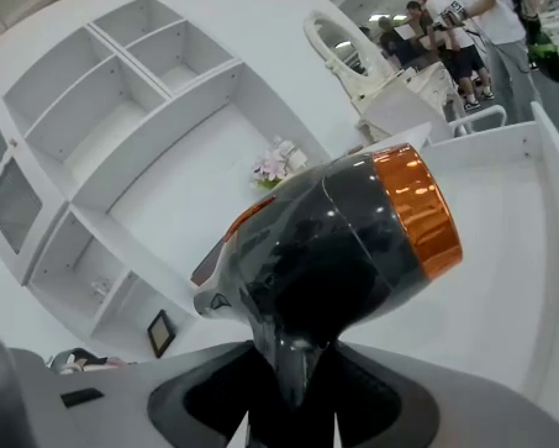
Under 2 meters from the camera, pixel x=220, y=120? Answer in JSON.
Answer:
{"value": true}
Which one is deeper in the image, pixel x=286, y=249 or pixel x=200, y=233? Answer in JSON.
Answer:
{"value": "pixel x=200, y=233"}
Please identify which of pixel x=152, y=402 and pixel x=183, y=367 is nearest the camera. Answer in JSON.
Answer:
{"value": "pixel x=152, y=402"}
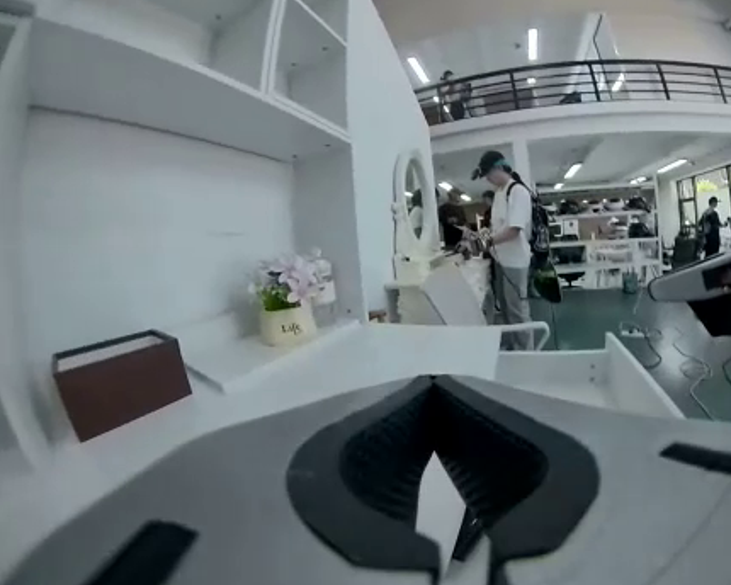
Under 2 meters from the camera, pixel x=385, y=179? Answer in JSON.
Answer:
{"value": true}
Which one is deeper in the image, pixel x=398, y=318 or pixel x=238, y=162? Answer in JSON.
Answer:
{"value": "pixel x=398, y=318"}
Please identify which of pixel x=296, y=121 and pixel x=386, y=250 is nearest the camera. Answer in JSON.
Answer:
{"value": "pixel x=296, y=121"}
